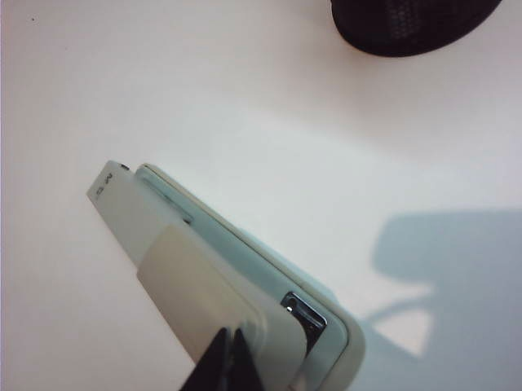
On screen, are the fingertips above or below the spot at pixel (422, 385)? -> Above.
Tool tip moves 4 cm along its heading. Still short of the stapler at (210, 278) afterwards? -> No.
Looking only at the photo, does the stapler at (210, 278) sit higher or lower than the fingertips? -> Higher.
